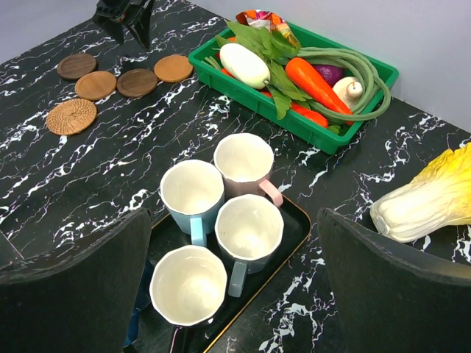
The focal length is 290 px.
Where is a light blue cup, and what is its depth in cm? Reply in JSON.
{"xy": [192, 185], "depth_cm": 40.0}
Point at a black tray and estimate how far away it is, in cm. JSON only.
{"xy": [154, 338], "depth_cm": 38.1}
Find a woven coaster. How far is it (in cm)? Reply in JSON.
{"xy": [74, 114], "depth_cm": 59.0}
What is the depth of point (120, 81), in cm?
64.4
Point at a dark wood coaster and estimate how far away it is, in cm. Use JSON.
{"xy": [137, 82], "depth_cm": 64.1}
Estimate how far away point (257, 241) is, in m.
0.38
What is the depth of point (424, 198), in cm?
41.2
